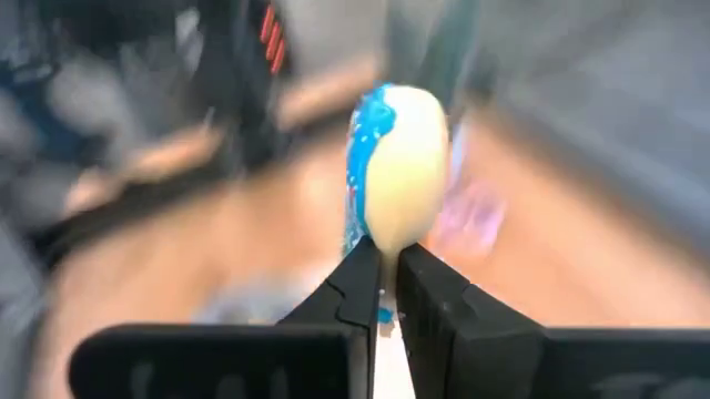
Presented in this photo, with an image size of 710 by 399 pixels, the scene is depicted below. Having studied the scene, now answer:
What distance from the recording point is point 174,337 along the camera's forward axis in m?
0.04

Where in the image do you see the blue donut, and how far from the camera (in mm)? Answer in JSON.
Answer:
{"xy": [395, 166], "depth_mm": 95}

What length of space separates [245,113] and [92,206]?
31.5cm

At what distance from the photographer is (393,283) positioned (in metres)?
0.10

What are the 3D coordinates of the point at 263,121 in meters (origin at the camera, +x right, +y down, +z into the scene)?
(-0.146, -0.123, 0.574)

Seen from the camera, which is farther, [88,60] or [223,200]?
[223,200]

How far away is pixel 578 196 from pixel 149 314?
580mm

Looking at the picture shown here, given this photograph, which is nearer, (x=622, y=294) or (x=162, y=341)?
(x=162, y=341)

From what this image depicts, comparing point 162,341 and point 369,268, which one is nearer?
point 162,341

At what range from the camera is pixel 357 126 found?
0.347 feet

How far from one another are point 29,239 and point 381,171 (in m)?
0.65

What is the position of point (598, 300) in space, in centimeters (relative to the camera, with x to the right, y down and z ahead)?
(26.0, 10.9, 38.0)

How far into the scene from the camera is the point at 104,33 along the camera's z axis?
219mm

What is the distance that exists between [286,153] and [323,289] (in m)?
0.57

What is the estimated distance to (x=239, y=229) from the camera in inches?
21.10

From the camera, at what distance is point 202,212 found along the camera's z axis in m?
0.57

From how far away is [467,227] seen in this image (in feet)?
1.45

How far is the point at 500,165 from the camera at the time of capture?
0.54 meters
